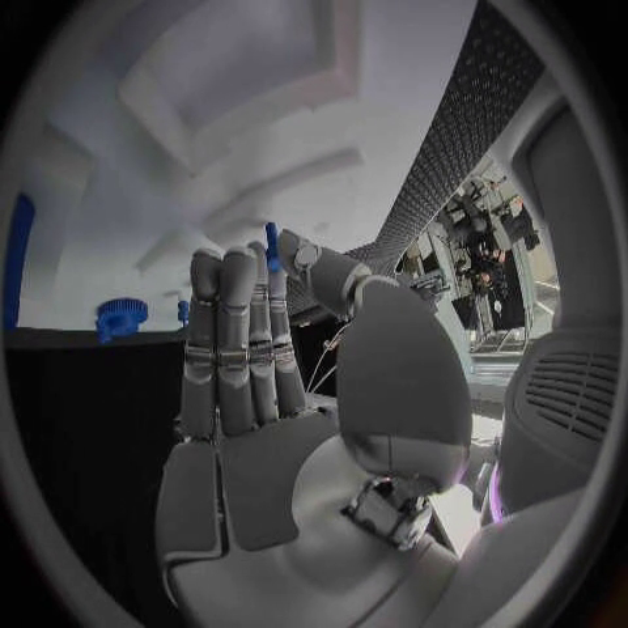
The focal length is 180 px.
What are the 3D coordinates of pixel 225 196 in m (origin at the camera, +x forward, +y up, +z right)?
(0.088, 0.055, -0.049)

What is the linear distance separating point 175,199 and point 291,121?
6.9 cm

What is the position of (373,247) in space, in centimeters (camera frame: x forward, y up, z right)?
(28.0, 8.9, 10.9)

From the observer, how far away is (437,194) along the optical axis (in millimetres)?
162

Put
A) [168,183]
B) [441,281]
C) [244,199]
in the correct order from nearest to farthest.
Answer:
[168,183] → [244,199] → [441,281]

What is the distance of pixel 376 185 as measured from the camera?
12.3cm

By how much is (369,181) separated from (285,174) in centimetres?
6.8

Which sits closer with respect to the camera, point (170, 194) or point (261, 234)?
point (170, 194)

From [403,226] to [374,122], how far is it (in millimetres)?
196

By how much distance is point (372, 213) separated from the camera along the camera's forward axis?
0.545 feet

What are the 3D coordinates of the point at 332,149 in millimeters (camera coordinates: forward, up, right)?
(82, 73, 13)

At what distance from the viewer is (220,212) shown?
9.6 cm

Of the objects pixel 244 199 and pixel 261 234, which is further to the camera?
pixel 261 234

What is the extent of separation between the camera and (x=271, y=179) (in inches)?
3.51

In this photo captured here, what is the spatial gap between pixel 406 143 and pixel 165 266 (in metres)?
0.196

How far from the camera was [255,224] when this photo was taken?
11.6 cm

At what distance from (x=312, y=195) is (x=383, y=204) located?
90 millimetres

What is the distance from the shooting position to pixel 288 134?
0.067 metres

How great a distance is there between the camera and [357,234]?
0.205 meters

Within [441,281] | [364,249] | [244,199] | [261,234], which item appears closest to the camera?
[244,199]

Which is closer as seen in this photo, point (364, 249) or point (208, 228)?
point (208, 228)

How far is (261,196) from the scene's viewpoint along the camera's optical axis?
95 millimetres

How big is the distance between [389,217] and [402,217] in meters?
0.026
